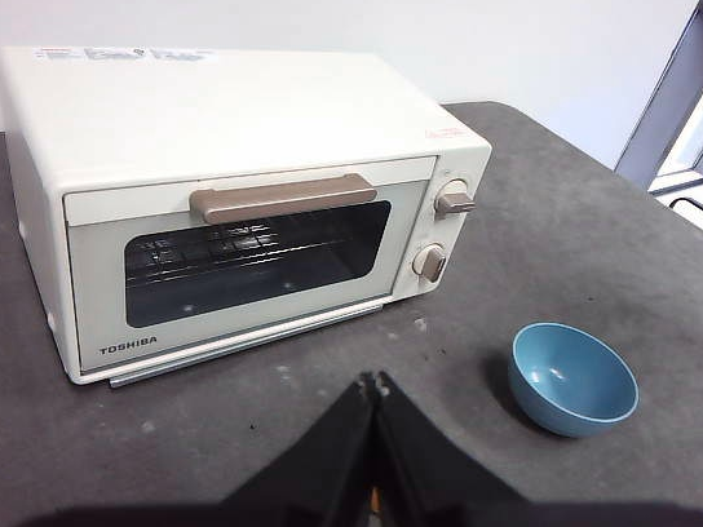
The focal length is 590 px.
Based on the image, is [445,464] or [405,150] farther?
[405,150]

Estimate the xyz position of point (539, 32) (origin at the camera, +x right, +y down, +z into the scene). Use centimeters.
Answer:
(39.4, -48.4, 123.2)

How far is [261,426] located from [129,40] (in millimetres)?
566

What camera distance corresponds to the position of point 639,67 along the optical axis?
153.4cm

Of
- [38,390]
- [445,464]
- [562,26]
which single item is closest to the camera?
[445,464]

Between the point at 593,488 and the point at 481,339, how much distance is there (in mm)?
186

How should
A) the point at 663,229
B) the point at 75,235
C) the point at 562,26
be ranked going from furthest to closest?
the point at 562,26 > the point at 663,229 > the point at 75,235

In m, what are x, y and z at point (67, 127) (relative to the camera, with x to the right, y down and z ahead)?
(-0.187, -0.090, 0.399)

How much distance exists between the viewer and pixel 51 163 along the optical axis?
1.185ft

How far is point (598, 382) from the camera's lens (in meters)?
0.572

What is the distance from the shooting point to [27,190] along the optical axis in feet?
1.421

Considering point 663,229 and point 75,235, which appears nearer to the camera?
point 75,235

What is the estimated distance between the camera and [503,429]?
543 millimetres

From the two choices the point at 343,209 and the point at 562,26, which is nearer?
the point at 343,209

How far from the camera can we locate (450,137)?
1.710 ft

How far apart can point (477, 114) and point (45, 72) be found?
907 mm

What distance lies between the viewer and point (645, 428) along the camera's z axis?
582 millimetres

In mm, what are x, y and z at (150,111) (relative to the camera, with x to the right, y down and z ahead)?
(-147, -112, 441)

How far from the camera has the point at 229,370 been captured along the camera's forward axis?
0.531m

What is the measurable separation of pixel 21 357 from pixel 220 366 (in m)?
0.160

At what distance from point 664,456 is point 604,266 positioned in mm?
314

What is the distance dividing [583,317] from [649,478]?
221 millimetres

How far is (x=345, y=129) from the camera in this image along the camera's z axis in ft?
1.611
